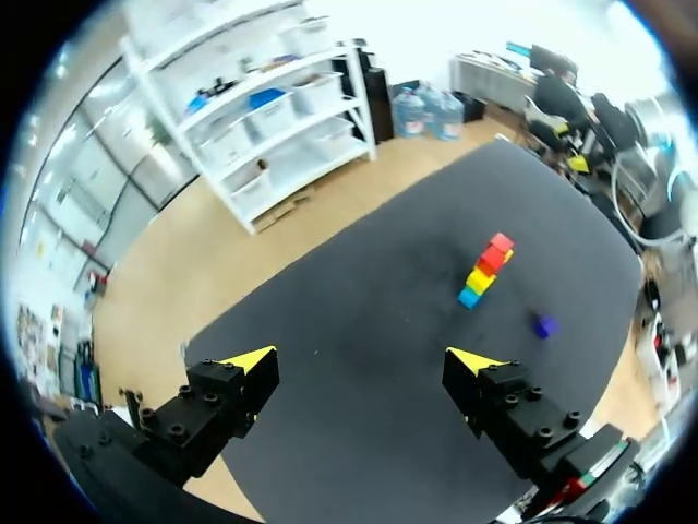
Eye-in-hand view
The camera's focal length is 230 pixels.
**Estimate the camera's range to the point at 440,142. I need it in m.**
Approx. 1.69 metres.

**If I drew a straight line from the point at 275,242 to the point at 272,162, how long would it be in m?**
Approx. 0.71 metres.

**depth from camera for the point at 272,162
I need it in m.**
Approx. 1.60 metres.

**Please determine how far apart the point at 339,214 and the point at 352,255 are. I need it in m.**
Approx. 1.05 metres.

**The point at 339,214: less than 0.6 metres from camera? (Y/N)**
N.

**Distance of the point at 275,242 from the lens in m?**
Approx. 1.43 metres.

